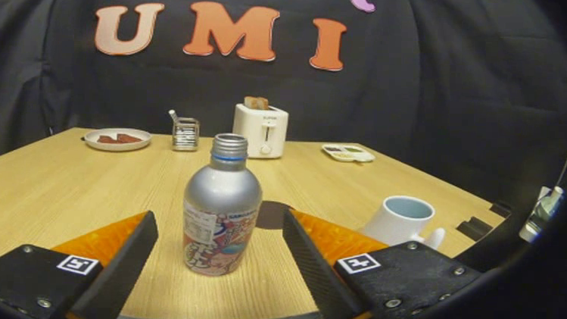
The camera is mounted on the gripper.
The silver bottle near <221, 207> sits 6.7in from the camera.
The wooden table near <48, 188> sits 9.9in from the camera.
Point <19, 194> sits 8.0in from the camera.
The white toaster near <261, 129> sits 23.4in from the camera.
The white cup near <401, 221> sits 8.6in from the camera.
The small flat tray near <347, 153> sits 28.7in from the camera.
